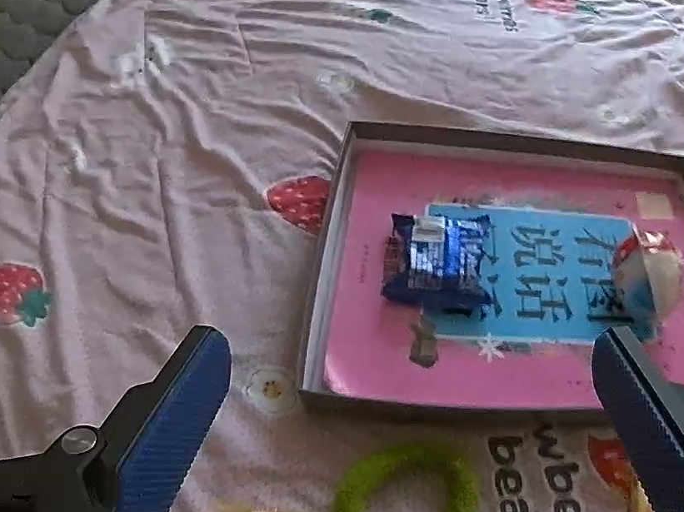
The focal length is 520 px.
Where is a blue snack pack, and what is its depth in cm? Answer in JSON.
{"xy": [431, 269], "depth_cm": 33.0}
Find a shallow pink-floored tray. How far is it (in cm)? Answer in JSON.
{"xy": [371, 333], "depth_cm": 32.1}
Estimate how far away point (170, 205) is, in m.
0.38
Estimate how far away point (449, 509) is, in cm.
23.9
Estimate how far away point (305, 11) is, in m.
0.58
